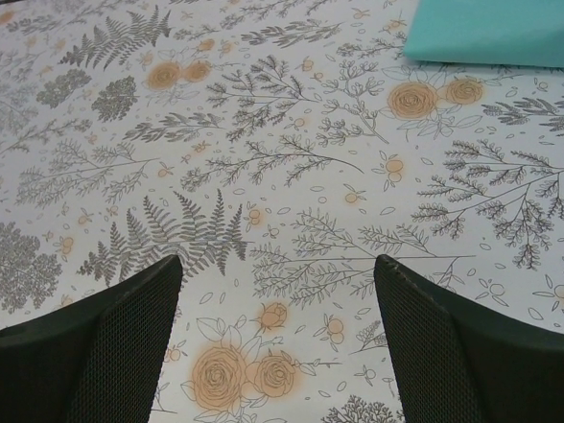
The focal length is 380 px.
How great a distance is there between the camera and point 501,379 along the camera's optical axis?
0.208ft

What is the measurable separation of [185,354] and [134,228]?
0.122 metres

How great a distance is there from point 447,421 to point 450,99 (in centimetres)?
28.0

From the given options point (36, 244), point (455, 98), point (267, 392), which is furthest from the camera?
point (36, 244)

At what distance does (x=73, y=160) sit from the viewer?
38.8cm

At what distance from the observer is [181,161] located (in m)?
0.350

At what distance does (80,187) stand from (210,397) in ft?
0.794

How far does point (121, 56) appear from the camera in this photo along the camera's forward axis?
44.3 cm

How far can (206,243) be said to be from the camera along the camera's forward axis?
306 mm

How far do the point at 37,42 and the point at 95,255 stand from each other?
36.1cm

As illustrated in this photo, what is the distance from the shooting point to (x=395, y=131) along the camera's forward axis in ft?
1.003

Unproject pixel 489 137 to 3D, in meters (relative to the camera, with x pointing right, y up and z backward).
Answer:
(0.156, 0.056, -0.283)

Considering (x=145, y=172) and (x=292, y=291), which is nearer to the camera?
(x=292, y=291)

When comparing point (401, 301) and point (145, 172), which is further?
point (145, 172)

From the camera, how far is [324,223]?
28.7cm

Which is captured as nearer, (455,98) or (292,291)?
(292,291)

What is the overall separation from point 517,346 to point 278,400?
211 millimetres

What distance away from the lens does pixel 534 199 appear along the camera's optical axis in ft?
0.838

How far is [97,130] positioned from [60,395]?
0.384 meters

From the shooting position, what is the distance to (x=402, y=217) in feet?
0.899

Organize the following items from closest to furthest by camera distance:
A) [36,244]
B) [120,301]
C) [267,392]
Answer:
[120,301], [267,392], [36,244]

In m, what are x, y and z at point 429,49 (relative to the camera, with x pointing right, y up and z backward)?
(0.120, 0.133, -0.308)

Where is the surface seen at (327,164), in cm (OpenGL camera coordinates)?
(3.7, 3.8, -30.9)
